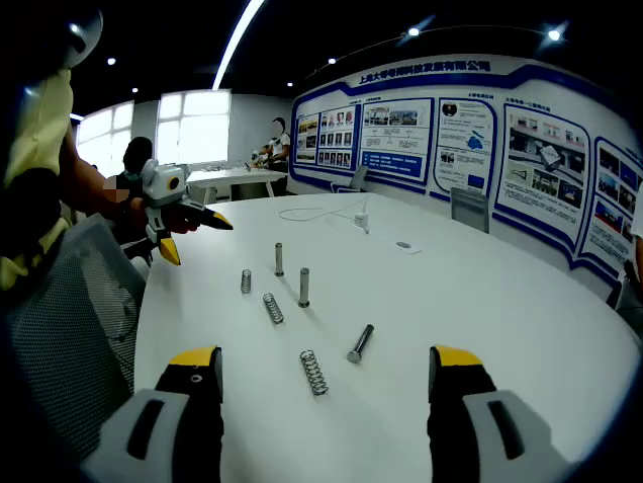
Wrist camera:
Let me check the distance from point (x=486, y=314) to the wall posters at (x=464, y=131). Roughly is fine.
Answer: 212 centimeters
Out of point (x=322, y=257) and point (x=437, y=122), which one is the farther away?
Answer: point (x=437, y=122)
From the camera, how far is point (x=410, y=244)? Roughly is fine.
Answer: 55 centimeters
